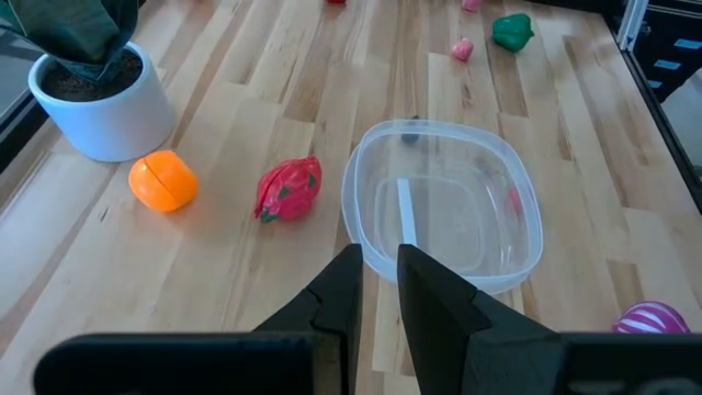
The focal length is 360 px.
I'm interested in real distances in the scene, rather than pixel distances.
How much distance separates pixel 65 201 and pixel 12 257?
5.8 centimetres

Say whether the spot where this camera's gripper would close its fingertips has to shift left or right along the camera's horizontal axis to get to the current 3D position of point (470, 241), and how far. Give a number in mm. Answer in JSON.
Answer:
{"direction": "right", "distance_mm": 101}

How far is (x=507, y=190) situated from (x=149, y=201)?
34.6 cm

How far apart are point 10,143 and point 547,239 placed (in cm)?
52.5

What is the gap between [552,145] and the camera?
1.393ft

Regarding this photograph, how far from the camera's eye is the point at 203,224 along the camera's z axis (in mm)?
321

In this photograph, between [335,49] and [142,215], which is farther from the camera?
[335,49]

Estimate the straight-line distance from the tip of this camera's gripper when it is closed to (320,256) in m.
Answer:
0.214

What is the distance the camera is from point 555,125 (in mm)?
445

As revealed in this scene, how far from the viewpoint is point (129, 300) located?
281mm

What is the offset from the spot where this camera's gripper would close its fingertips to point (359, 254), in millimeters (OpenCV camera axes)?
(-9, -5, -11)

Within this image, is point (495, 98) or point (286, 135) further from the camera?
point (495, 98)

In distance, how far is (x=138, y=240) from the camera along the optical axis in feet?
1.006

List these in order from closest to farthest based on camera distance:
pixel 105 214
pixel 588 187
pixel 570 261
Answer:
pixel 105 214, pixel 570 261, pixel 588 187

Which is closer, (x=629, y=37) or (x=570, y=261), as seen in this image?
(x=570, y=261)

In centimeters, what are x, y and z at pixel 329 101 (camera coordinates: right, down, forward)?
(-2.9, -12.0, 42.3)

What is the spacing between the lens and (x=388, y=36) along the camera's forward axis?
510mm

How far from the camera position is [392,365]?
0.908 ft

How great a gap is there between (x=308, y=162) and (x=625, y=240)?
33.1 centimetres

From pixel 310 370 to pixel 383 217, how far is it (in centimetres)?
31.1

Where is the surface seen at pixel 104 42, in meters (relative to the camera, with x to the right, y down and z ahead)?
(-0.195, -0.125, 0.274)

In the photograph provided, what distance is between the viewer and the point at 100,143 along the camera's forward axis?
12.67 inches

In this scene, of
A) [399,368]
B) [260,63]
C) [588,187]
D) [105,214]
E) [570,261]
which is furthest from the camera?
[260,63]

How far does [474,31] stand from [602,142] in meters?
0.248

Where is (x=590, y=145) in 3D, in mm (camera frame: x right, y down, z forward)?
(291, -70, 432)

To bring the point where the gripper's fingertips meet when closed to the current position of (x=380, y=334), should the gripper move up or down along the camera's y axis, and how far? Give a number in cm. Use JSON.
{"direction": "down", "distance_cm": 8.8}

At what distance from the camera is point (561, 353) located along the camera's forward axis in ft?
0.123
